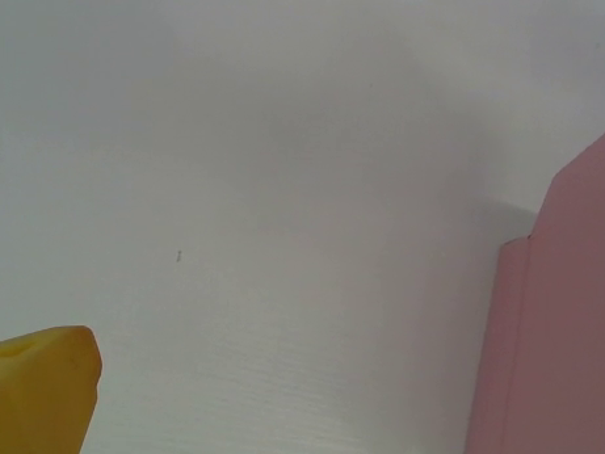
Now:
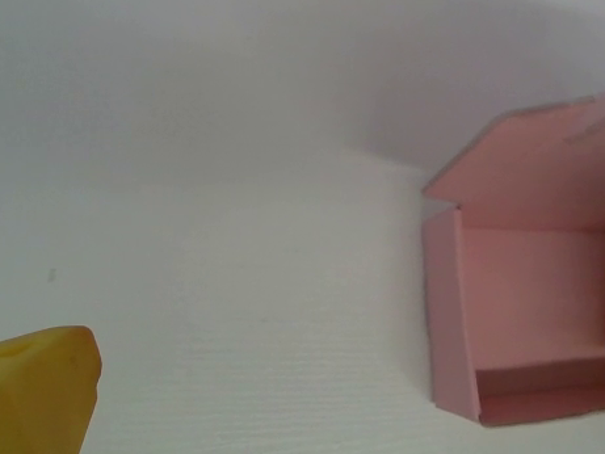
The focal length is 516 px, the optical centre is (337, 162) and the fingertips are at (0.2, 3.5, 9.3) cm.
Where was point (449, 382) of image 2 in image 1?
[486, 439]
